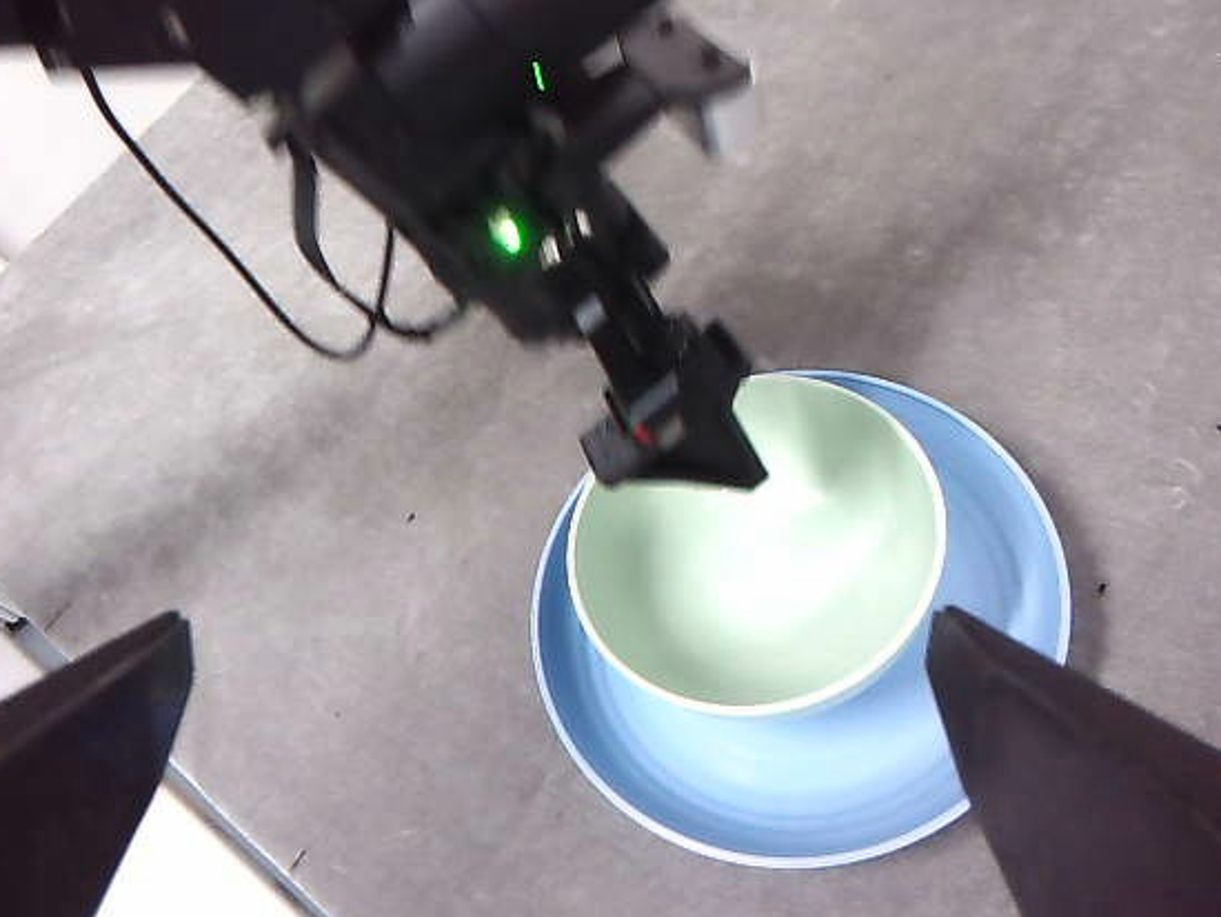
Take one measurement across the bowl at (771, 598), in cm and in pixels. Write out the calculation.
Real size ≈ 13.3 cm
Edges: (606, 658), (926, 458)
Apparent size = √((926 - 606)² + (658 - 458)²) = 377 px
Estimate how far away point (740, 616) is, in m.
0.392
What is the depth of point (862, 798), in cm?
34.5
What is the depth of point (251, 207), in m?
0.697
